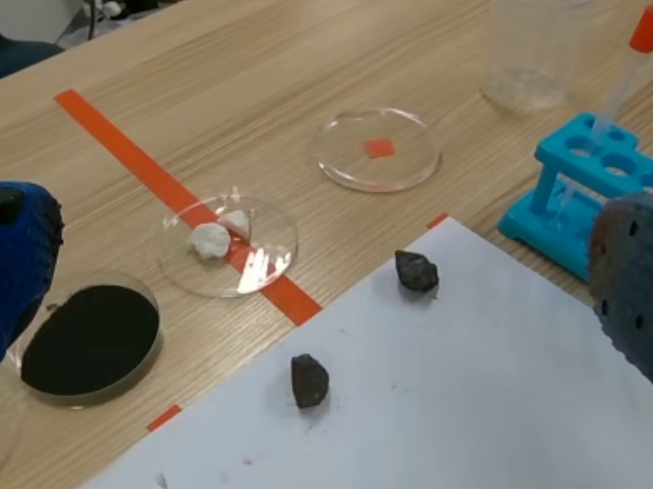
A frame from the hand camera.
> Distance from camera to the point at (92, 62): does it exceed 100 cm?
no
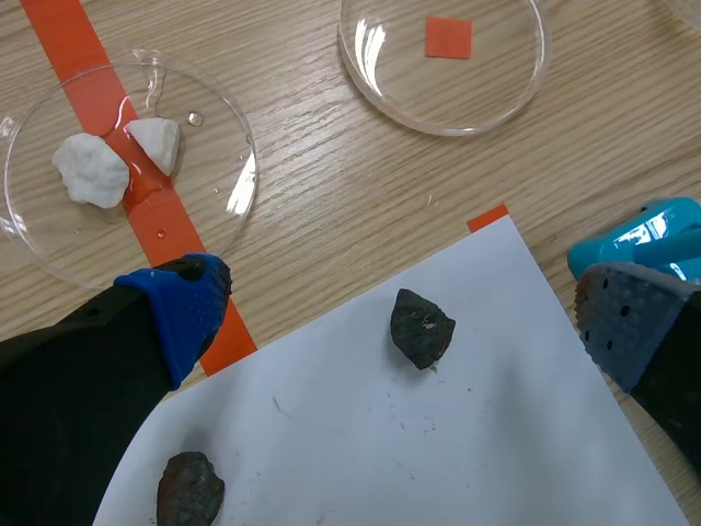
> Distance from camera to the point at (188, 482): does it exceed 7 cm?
yes
